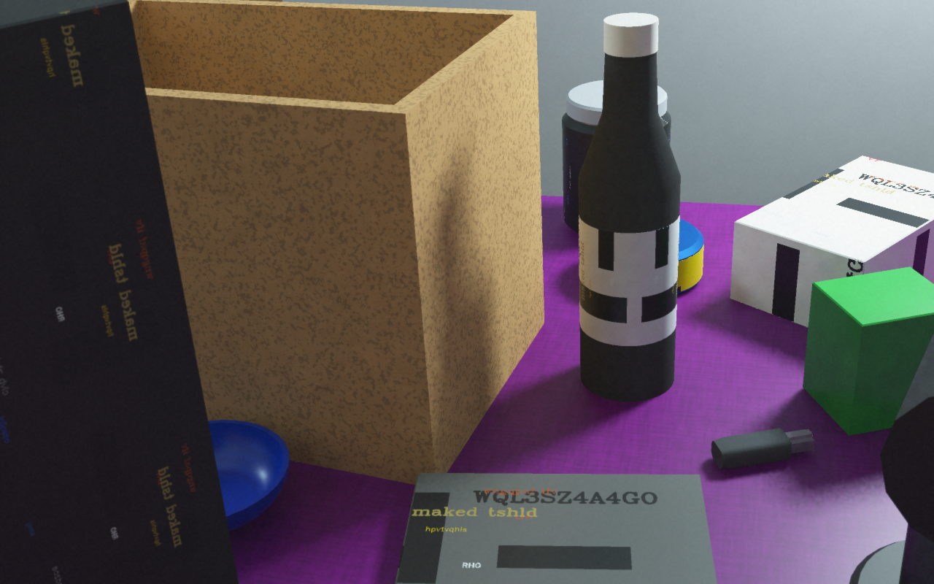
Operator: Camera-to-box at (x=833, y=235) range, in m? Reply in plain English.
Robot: The range from the camera to the box at (x=833, y=235) is 0.765m.
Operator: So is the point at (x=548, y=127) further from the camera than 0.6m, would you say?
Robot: Yes.
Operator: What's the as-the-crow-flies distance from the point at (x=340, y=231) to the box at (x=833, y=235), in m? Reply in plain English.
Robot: The actual distance between the point at (x=340, y=231) and the box at (x=833, y=235) is close to 0.358m.
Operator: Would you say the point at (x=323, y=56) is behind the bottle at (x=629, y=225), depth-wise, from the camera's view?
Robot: Yes.
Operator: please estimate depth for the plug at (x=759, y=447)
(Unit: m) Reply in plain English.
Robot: The distance from the camera to the plug at (x=759, y=447) is 0.640m.
